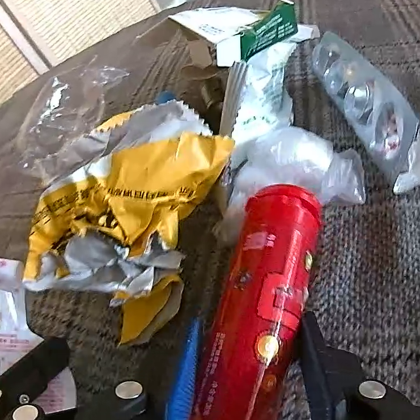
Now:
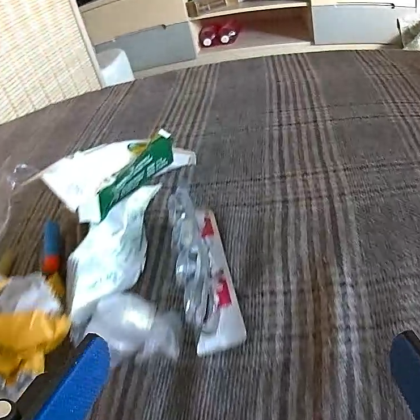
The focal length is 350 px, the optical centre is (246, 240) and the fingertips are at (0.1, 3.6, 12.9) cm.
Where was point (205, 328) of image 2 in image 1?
[400, 161]
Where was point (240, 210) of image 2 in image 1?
[387, 67]
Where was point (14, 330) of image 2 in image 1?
[150, 165]
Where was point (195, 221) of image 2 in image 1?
[357, 59]
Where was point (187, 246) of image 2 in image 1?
[355, 82]
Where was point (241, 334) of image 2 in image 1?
out of view
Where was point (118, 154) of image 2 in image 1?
[245, 13]
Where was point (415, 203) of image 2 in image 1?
out of view
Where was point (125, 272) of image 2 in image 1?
[278, 119]
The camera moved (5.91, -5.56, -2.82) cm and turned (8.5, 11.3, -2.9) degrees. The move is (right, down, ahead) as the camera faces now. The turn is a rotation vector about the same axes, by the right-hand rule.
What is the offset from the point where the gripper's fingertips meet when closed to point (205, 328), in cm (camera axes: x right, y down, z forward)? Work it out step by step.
Same point in image 1: (400, 161)
Lens distortion: too large to triangulate
Depth ≈ 17.8 cm
Right of the camera = (x - centre x) × depth / focal length = (205 - 246) × 17.8 / 350 = -2.1 cm
Down from the camera = (y - centre y) × depth / focal length = (328 - 240) × 17.8 / 350 = 4.5 cm
Offset = (right, down, depth) - fingertips = (-2.1, 4.5, 17.8) - (0.1, 3.6, 12.9) = (-2.2, 0.9, 4.9) cm
Between the fingers? no
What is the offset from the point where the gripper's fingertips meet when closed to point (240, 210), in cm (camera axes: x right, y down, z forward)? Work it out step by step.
Same point in image 1: (387, 67)
Lens distortion: too large to triangulate
Depth ≈ 25.0 cm
Right of the camera = (x - centre x) × depth / focal length = (240 - 246) × 25.0 / 350 = -0.4 cm
Down from the camera = (y - centre y) × depth / focal length = (210 - 240) × 25.0 / 350 = -2.1 cm
Offset = (right, down, depth) - fingertips = (-0.4, -2.1, 25.0) - (0.1, 3.6, 12.9) = (-0.5, -5.7, 12.1) cm
Between the fingers? no
